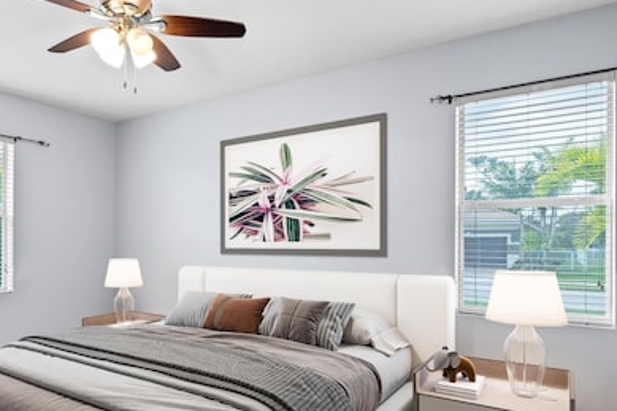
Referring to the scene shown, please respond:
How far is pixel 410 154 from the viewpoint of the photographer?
3.56m

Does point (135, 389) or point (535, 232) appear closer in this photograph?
point (135, 389)

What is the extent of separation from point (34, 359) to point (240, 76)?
104 inches

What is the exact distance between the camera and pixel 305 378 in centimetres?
218

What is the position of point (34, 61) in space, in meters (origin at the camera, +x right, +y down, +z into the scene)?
(-2.08, -1.09, 3.44)

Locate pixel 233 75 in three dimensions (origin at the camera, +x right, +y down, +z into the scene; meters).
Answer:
(-0.63, -1.05, 3.91)

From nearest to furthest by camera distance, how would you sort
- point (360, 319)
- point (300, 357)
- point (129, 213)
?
point (300, 357), point (360, 319), point (129, 213)

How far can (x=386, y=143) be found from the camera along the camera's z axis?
3645 millimetres

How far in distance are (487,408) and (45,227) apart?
4.07m

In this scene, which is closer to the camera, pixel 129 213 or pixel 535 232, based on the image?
pixel 535 232

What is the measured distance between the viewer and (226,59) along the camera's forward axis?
3.57 metres

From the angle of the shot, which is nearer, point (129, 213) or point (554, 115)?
point (554, 115)

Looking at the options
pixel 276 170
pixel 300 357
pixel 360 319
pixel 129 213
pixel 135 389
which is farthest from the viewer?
pixel 129 213

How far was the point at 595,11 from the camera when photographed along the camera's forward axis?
3099 millimetres

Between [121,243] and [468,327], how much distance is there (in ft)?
12.0

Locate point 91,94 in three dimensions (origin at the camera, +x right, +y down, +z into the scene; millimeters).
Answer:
(-2003, -1015, 4221)

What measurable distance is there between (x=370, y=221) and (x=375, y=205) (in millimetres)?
125

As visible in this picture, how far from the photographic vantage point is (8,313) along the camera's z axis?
401 centimetres

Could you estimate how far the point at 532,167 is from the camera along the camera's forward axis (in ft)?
10.5

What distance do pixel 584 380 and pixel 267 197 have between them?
257cm

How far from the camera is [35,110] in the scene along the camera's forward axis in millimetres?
4352

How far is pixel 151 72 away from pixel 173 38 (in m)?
0.65

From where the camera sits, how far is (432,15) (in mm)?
3084
